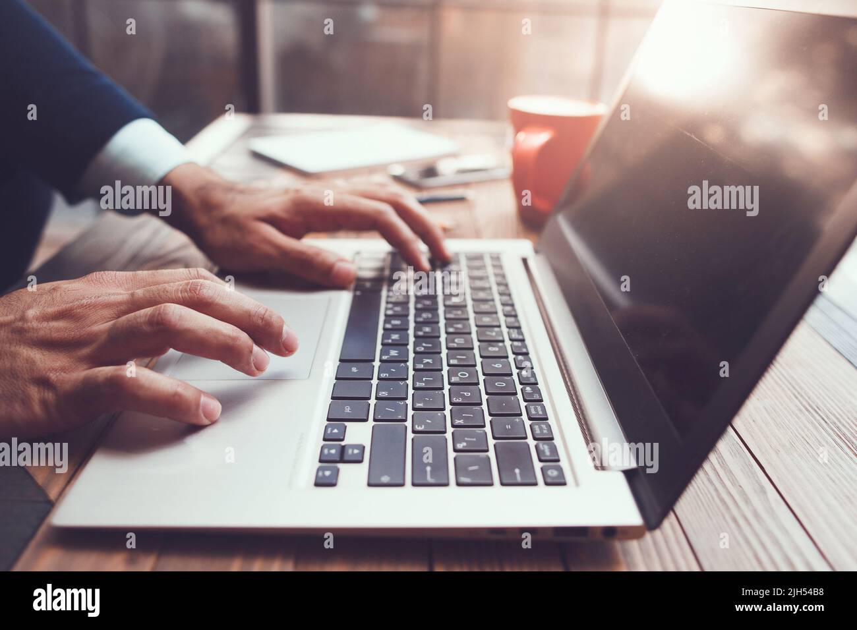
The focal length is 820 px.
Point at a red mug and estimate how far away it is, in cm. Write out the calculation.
Pixel: (548, 148)
Opposite edges: (525, 220), (563, 97)
Size in pixels = √((563 - 525)² + (220 - 97)²) = 129 px
Actual size ≈ 10.6 cm
Depth = focal length · actual size / size in pixels = 820 · 10.6 / 129 = 67.4 cm
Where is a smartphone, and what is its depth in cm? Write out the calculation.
Pixel: (451, 171)
Opposite edges: (391, 176), (508, 167)
Size in pixels = √((508 - 391)² + (176 - 167)²) = 117 px
Actual size ≈ 11.2 cm
Depth = focal length · actual size / size in pixels = 820 · 11.2 / 117 = 78.5 cm
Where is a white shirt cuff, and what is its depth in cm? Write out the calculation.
Pixel: (134, 157)
Opposite edges: (78, 183), (177, 140)
Size in pixels = √((177 - 78)² + (183 - 140)²) = 108 px
Actual size ≈ 8.1 cm
Depth = focal length · actual size / size in pixels = 820 · 8.1 / 108 = 61.5 cm
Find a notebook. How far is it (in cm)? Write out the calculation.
Pixel: (352, 148)
Opposite edges: (251, 150), (457, 145)
Size in pixels = √((457 - 251)² + (150 - 145)²) = 206 px
Actual size ≈ 21.1 cm
Depth = focal length · actual size / size in pixels = 820 · 21.1 / 206 = 84.0 cm
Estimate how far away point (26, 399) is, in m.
0.409
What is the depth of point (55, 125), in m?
0.602
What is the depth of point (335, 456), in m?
0.393
